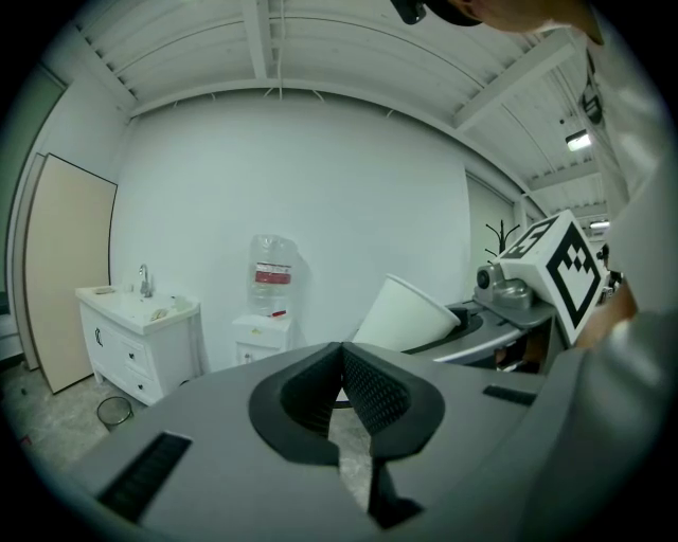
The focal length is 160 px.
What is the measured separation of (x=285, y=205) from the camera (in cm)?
98.9

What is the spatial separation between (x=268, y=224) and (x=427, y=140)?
1.689 meters

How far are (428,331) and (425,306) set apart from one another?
1.9 cm

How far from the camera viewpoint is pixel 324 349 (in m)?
0.096

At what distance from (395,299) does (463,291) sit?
1.609m

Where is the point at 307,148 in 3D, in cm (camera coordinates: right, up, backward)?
(-23.6, 89.7, -100.7)

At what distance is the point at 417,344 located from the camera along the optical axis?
10.1cm

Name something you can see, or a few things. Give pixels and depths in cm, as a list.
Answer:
- cup (408, 312): 10.8 cm

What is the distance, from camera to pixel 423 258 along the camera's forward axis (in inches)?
46.42

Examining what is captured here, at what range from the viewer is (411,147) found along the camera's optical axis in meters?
1.174

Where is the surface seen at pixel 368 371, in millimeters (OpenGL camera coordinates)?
(16, -56, -79)

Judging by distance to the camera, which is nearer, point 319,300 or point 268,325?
point 268,325

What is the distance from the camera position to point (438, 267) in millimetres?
1208

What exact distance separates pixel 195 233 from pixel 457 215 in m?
2.149

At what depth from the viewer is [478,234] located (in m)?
1.367

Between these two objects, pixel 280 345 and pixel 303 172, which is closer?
pixel 280 345

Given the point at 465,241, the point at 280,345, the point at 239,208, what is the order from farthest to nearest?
the point at 465,241 > the point at 239,208 > the point at 280,345

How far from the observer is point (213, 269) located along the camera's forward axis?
90.6 centimetres
